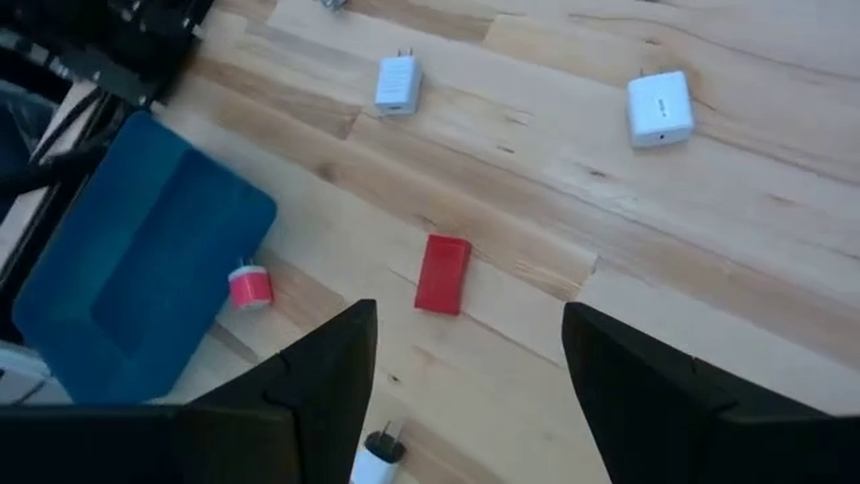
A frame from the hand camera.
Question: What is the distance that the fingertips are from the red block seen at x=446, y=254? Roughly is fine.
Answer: 25cm

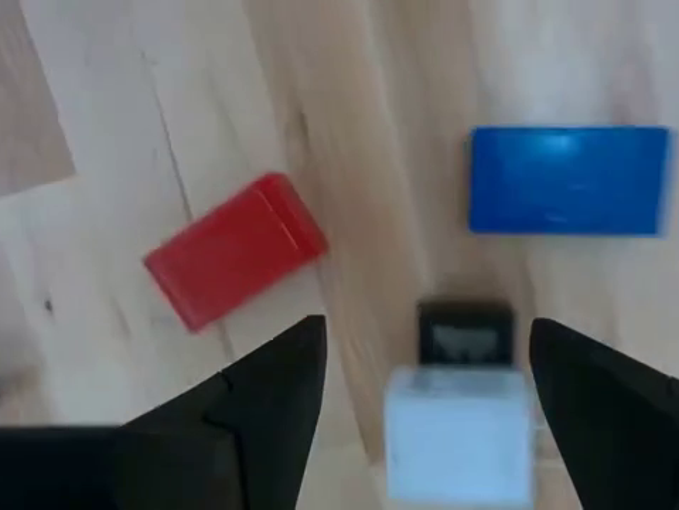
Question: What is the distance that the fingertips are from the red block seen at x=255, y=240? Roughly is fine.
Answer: 8cm

